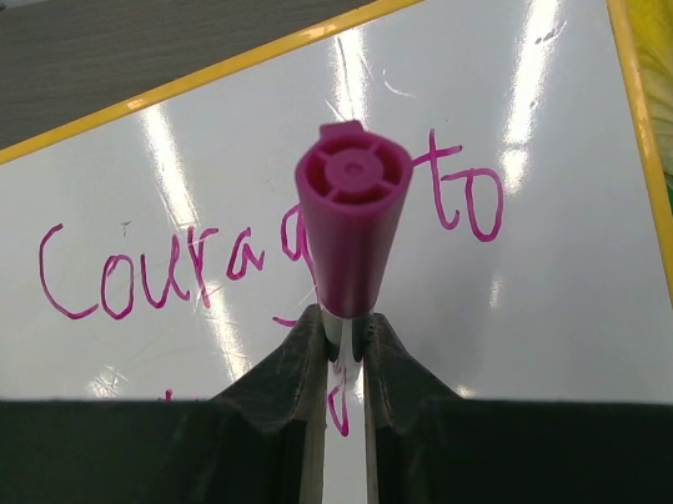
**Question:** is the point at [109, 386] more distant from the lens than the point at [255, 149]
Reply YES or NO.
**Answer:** YES

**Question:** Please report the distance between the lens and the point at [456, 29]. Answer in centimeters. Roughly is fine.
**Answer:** 17 cm

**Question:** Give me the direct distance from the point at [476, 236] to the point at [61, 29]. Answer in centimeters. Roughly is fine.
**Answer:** 63 cm

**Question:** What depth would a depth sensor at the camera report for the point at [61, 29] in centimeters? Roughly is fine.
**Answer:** 60 cm

